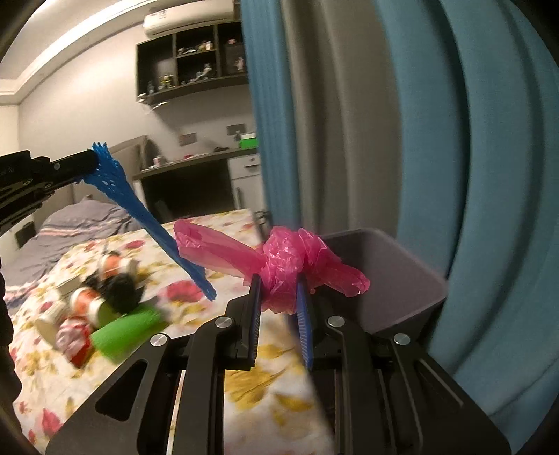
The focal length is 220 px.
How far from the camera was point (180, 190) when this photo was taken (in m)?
1.62

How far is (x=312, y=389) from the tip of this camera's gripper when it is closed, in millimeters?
147

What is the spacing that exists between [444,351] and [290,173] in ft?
1.86

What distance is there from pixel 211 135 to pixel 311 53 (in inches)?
65.52

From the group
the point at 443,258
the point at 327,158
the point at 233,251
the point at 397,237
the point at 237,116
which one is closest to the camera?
the point at 233,251

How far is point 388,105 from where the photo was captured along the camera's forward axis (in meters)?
0.29

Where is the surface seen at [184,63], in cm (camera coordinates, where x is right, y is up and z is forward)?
(-79.1, 141.0, 129.9)

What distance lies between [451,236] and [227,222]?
0.57m

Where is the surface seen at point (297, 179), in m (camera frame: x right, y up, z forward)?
(0.057, 0.144, 0.605)

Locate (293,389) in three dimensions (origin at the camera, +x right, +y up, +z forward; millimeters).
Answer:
(17, -170, 184)

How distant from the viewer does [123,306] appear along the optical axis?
258mm

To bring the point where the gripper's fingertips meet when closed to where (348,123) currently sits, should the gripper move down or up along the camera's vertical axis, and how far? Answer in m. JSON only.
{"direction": "up", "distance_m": 0.237}

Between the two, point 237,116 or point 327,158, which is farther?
point 237,116

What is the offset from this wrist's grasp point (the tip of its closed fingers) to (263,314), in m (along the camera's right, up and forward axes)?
(-0.021, -0.086, 0.165)

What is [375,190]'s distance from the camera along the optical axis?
0.38 m

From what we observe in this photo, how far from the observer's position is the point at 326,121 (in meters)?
0.43

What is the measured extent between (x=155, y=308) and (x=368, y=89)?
0.54 meters

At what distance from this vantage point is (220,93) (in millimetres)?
1654

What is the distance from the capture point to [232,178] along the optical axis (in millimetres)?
1440

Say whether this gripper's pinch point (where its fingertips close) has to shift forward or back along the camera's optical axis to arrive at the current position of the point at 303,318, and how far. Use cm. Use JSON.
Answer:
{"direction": "back", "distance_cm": 4.8}

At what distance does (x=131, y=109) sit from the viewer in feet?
4.82

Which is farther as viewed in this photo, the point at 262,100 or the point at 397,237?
the point at 262,100

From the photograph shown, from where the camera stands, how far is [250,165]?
4.655 ft

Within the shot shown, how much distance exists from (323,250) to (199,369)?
95 millimetres

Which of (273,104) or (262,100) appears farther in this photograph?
(262,100)

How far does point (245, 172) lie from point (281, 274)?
54.95 inches

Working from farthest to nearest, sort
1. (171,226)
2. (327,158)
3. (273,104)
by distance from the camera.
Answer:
(273,104)
(171,226)
(327,158)
